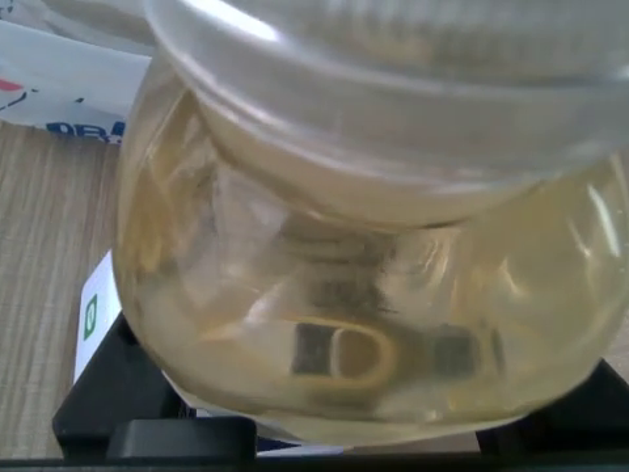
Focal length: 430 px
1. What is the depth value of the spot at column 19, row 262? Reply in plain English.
From the viewpoint of this photo, the spot at column 19, row 262 is 20.3 centimetres away.
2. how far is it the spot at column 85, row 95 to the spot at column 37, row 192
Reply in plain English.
A string stretched from the spot at column 85, row 95 to the spot at column 37, row 192 would measure 6.1 centimetres.
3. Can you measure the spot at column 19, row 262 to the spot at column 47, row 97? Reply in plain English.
The distance separating the spot at column 19, row 262 and the spot at column 47, row 97 is roughly 9.2 centimetres.
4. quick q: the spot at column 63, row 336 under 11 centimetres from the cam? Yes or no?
No.
